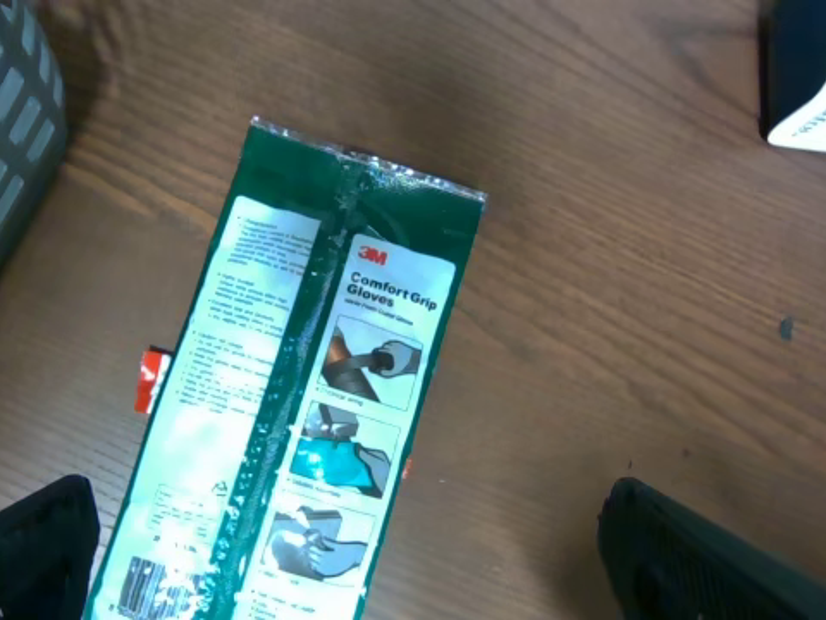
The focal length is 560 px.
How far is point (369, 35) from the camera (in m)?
0.351
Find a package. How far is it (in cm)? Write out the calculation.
Pixel: (250, 527)
Edges: (171, 367), (409, 446)
Apparent span = √((409 - 171)² + (446 - 367)²) = 251 px
True span ≈ 13.3 cm
Depth = focal length × true span / apparent span = 560 × 13.3 / 251 = 29.7 cm
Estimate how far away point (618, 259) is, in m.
0.352
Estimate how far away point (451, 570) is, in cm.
31.6
